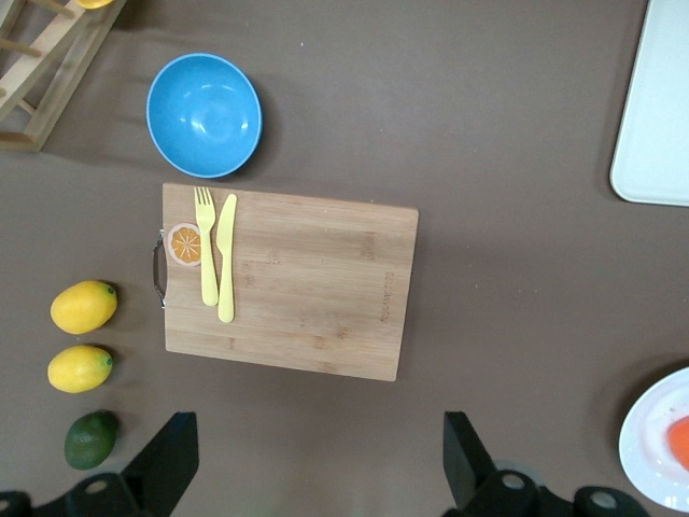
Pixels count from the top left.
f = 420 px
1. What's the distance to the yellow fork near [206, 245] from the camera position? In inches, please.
About 21.2 inches.
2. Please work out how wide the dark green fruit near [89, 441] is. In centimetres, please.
Something like 6.4 centimetres.
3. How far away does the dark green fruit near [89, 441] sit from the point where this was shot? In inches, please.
It's about 23.2 inches away.
